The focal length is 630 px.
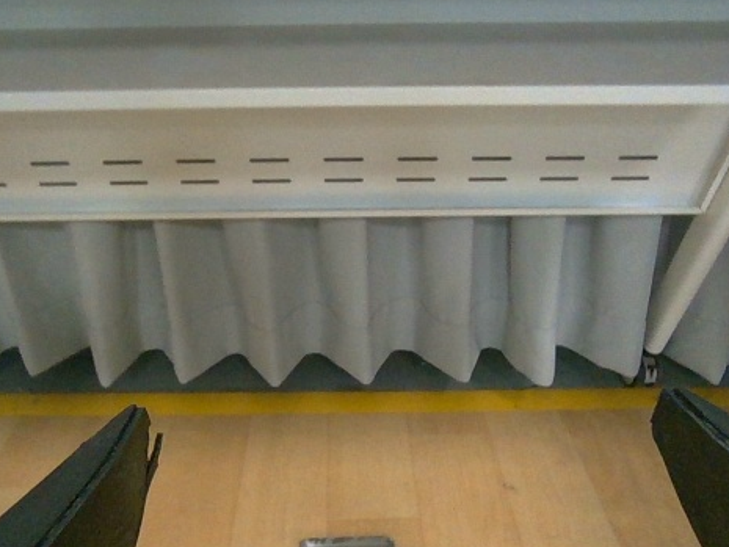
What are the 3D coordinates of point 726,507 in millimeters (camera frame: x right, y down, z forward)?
(49, 32, 87)

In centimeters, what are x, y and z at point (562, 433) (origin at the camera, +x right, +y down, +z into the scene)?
(28.6, 23.2, 92.4)

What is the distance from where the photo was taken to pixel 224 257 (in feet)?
2.843

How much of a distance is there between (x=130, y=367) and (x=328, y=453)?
1.233 ft

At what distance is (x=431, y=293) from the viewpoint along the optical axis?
0.915 meters

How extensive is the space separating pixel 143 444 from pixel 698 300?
3.313 feet

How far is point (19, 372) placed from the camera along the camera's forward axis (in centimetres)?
101.3

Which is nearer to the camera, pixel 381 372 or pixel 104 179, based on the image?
pixel 104 179

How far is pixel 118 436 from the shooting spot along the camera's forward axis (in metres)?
0.087

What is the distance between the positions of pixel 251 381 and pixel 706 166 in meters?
0.708

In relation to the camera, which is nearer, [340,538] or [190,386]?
[340,538]

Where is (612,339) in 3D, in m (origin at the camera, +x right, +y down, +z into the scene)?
(0.356, 0.095, 0.920)

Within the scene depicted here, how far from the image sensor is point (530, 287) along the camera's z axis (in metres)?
0.914

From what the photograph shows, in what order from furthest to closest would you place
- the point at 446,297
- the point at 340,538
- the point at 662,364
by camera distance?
1. the point at 662,364
2. the point at 446,297
3. the point at 340,538

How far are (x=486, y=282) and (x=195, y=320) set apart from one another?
428 mm

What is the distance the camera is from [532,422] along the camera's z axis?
945mm

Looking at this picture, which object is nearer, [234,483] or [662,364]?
[234,483]

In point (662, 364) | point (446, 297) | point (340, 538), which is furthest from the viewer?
point (662, 364)

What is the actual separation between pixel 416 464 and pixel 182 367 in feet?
1.199

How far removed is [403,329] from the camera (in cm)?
96.9

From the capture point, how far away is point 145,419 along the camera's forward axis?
9.5 cm

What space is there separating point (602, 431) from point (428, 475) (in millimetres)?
274

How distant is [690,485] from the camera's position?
95 mm
